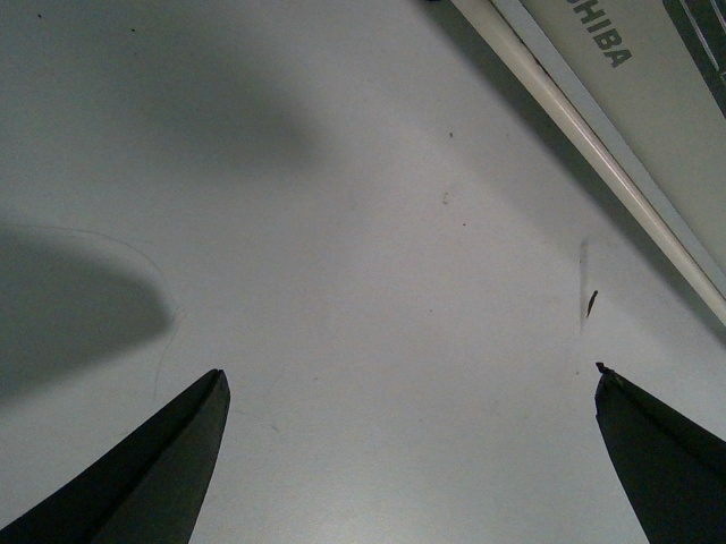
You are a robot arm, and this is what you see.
Depth comparison between the spot at pixel (397, 186) and the spot at pixel (70, 366): which is farther? Use a full sentence. Answer: Seen from the camera, of the spot at pixel (397, 186) and the spot at pixel (70, 366) the further one is the spot at pixel (397, 186).
which is nearer, the spot at pixel (23, 26) or the spot at pixel (456, 513)
Use a full sentence. Answer: In the comparison between the spot at pixel (23, 26) and the spot at pixel (456, 513), the closer to the camera is the spot at pixel (23, 26).
Estimate the true distance between the spot at pixel (456, 513) and the spot at pixel (397, 186). Use a full sentence. Answer: From the spot at pixel (456, 513) to the spot at pixel (397, 186) it is 11.8cm.
So how far is the spot at pixel (239, 498) from the spot at pixel (271, 298)? Use a full sentence. Answer: In the real scene, the spot at pixel (239, 498) and the spot at pixel (271, 298) are separated by 5.3cm, point to point.
